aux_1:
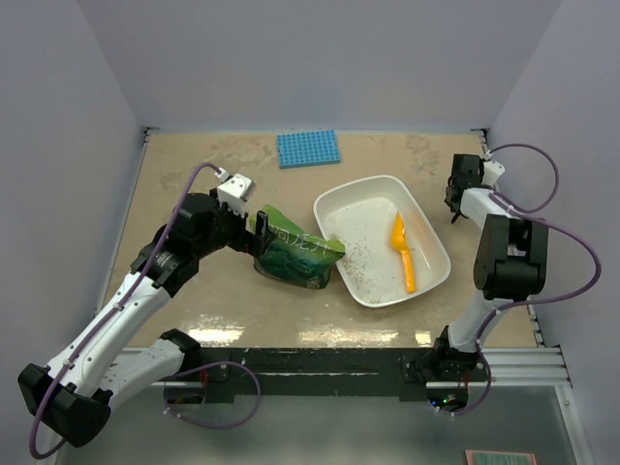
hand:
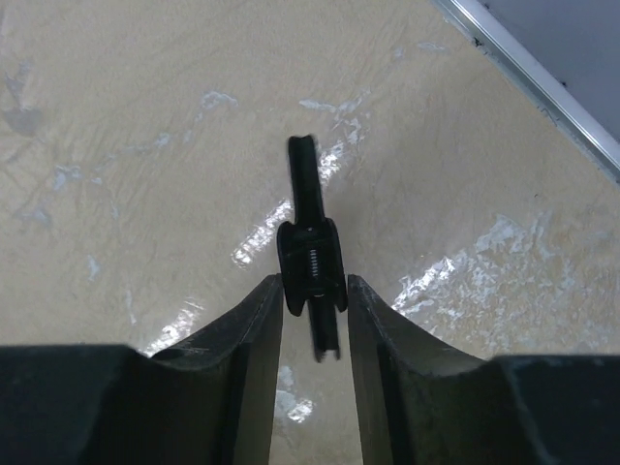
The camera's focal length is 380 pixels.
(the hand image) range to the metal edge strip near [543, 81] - 0.193m
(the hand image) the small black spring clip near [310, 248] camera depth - 0.156m
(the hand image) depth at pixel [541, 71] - 0.193m
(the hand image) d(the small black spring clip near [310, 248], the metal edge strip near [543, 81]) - 0.151m
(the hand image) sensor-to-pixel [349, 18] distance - 0.190m
